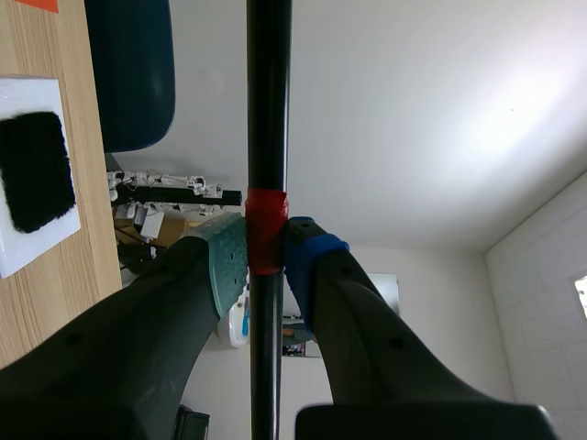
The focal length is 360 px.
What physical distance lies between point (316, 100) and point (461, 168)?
86.6cm

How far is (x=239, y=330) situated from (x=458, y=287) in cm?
161.1

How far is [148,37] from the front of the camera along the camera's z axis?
1.948ft

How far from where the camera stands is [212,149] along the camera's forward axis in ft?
5.964

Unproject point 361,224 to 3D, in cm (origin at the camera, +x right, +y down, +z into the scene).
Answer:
(42.7, 4.2, 245.5)

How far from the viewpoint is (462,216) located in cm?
227.1

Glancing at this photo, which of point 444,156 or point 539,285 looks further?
point 539,285

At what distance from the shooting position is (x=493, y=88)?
1404 mm

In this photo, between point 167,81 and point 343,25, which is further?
point 343,25

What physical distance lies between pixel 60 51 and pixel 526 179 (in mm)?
2088

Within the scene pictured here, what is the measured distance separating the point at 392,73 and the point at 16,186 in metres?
1.355

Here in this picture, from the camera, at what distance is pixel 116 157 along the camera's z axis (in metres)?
1.923

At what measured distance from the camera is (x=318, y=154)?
6.060ft

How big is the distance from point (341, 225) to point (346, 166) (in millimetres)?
674

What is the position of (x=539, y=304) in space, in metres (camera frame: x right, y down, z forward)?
(1.422, 0.514, 2.095)

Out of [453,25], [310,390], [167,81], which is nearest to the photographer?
[167,81]

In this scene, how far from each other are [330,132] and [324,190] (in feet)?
1.610

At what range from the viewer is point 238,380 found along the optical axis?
2.415 m

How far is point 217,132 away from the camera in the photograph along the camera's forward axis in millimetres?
1698

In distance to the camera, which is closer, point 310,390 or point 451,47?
point 451,47

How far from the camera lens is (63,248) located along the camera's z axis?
0.483 metres

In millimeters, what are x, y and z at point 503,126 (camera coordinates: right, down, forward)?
(905, -409, 1577)

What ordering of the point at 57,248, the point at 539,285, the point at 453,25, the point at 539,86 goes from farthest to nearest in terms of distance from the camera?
the point at 539,285 > the point at 539,86 > the point at 453,25 > the point at 57,248
